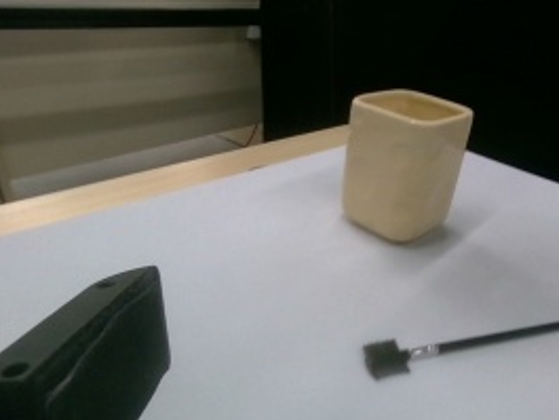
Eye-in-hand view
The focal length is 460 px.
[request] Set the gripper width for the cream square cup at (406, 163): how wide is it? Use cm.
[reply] 9.6 centimeters
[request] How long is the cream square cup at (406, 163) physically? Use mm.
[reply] 138 millimeters
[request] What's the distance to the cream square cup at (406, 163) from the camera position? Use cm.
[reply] 35.6 centimeters
